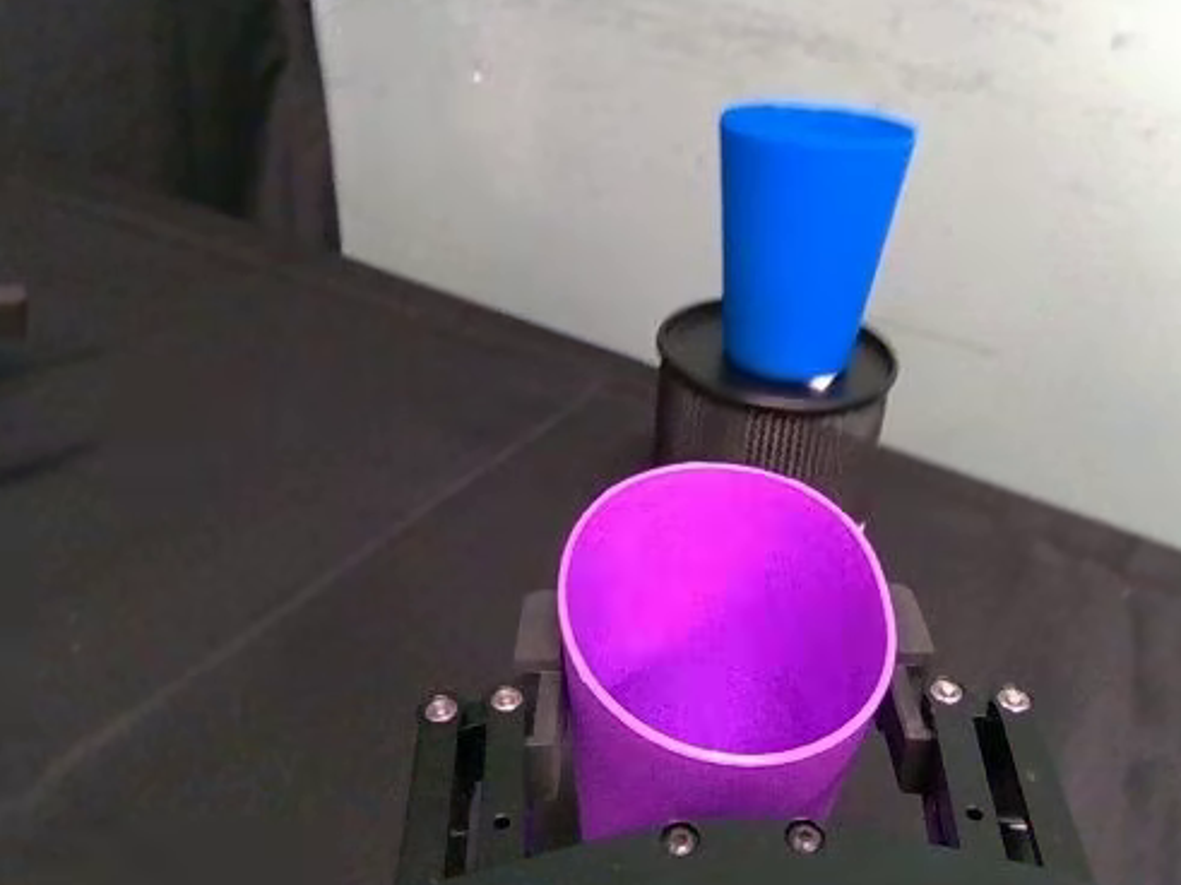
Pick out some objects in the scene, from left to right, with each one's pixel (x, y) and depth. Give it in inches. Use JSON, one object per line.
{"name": "blue cup", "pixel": [811, 193], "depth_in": 11.1}
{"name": "black mesh container", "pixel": [826, 438], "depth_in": 11.9}

